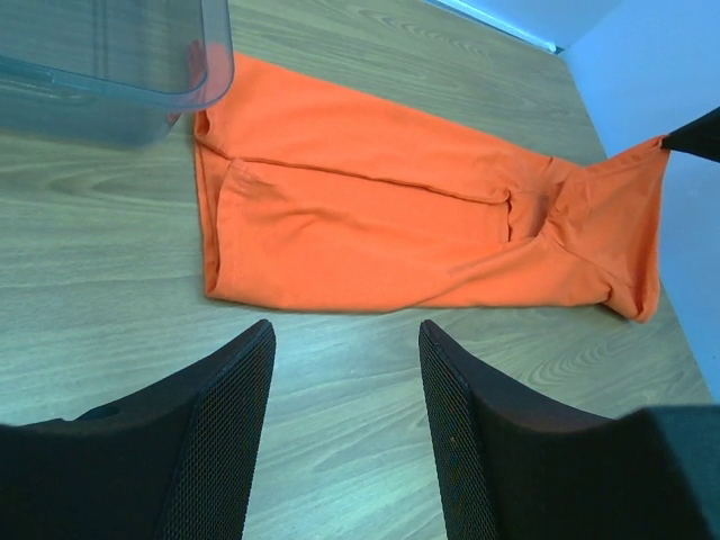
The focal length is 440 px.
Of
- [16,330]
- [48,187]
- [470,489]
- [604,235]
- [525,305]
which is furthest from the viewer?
[604,235]

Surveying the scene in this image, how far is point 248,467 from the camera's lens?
115 millimetres

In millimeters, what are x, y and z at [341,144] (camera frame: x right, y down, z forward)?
(-21, -124, 414)

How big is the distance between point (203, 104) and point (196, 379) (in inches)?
7.85

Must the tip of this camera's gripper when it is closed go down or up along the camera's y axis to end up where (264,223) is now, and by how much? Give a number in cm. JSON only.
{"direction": "up", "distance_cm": 5.6}

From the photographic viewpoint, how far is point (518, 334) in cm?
46.8

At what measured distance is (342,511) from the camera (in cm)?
30.0

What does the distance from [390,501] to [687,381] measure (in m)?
0.567

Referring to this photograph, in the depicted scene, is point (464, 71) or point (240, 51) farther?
point (464, 71)

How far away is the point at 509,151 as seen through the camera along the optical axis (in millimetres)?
573

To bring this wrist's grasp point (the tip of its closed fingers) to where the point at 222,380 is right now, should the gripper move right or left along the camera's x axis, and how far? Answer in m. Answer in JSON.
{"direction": "left", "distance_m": 0.025}

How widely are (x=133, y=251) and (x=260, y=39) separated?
24.6 centimetres

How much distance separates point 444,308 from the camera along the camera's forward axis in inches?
16.61

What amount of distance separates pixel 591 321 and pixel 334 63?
1.434ft

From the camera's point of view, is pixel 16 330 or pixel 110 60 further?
pixel 110 60

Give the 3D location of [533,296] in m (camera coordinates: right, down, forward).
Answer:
(0.193, 0.023, 0.497)

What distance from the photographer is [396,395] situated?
35.7 cm

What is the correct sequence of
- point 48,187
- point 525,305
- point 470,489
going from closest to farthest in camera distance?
point 470,489 < point 48,187 < point 525,305

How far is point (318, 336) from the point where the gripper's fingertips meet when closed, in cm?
19.1

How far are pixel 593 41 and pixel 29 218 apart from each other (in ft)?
3.081

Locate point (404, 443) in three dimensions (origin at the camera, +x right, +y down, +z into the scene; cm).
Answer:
(3.2, 13.2, 34.5)

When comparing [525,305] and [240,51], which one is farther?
[525,305]

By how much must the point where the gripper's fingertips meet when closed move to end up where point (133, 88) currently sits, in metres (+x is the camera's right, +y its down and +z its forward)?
(-0.114, -0.114, 0.077)

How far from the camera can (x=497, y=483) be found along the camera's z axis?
0.064 metres

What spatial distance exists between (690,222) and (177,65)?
784mm

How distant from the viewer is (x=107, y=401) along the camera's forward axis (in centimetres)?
24.8

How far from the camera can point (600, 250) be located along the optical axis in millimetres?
578
